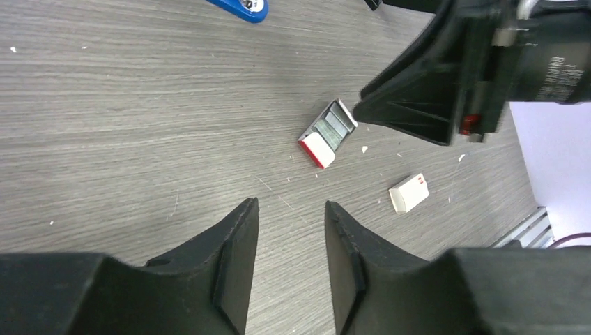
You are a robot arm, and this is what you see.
To grasp the small white box at (409, 192), the jaws have to slide right.
The gripper's remaining advance to be level with the small white box at (409, 192) is 128 mm.
